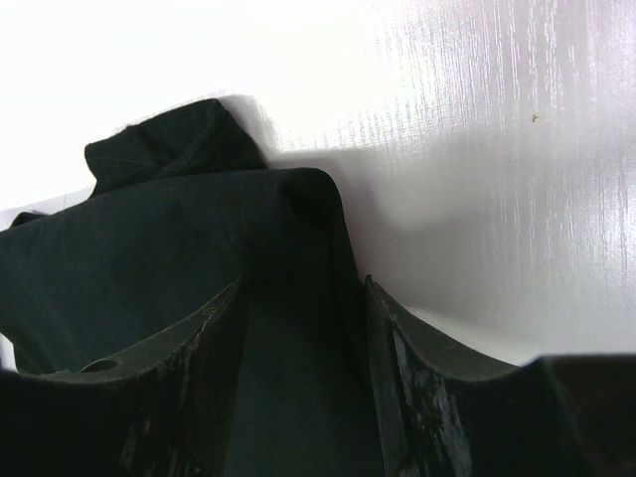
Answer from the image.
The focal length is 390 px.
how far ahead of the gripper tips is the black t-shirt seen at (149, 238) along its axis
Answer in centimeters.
about 2.7 cm
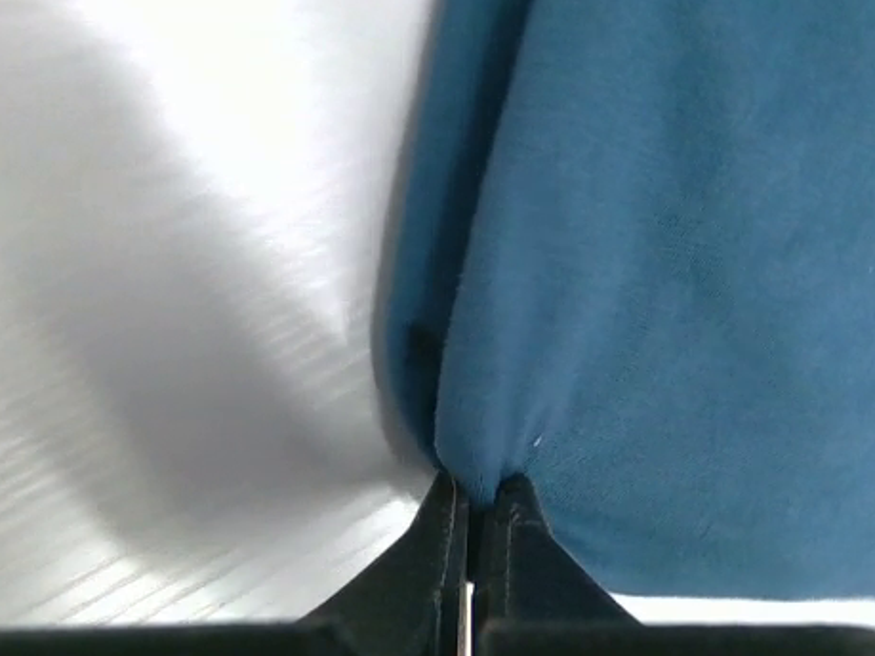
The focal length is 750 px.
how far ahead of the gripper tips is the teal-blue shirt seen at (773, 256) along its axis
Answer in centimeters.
about 5.2 cm
